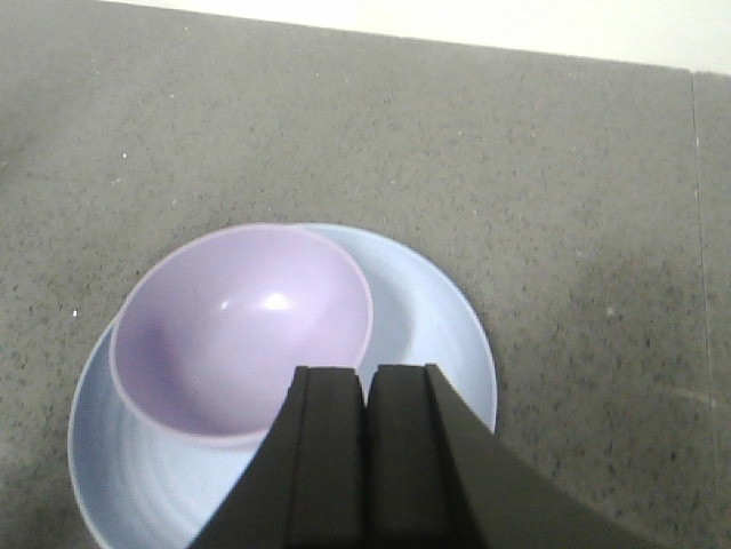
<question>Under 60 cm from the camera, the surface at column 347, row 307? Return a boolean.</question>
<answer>True</answer>
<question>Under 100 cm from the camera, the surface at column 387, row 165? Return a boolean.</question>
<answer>True</answer>
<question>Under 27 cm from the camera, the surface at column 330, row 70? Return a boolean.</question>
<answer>False</answer>
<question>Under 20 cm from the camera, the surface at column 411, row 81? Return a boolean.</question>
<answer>False</answer>
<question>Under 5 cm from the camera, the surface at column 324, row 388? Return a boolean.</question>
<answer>False</answer>
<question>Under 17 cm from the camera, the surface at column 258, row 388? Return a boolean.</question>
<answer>False</answer>
